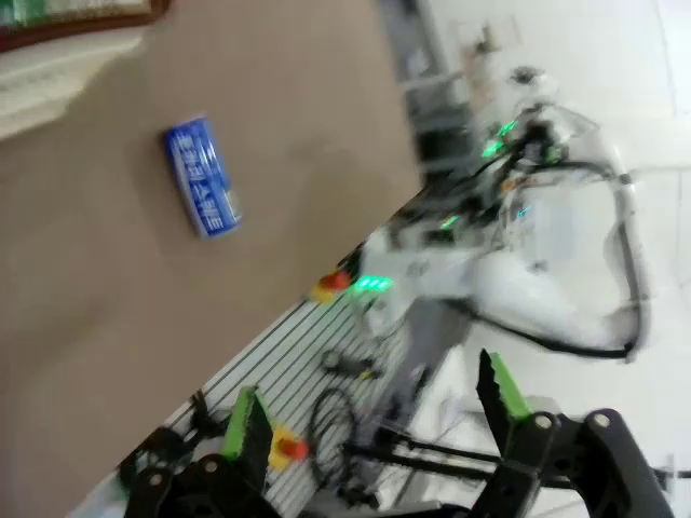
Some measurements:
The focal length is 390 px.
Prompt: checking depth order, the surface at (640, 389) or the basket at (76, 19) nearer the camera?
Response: the basket at (76, 19)

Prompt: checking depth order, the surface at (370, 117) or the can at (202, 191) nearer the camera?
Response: the can at (202, 191)

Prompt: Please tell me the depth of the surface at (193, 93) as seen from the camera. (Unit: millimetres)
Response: 425 millimetres

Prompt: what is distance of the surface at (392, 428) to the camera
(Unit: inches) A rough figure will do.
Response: 39 inches

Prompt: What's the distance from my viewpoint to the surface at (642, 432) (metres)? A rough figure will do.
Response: 2.14 metres

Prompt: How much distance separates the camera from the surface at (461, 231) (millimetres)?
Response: 2646 millimetres

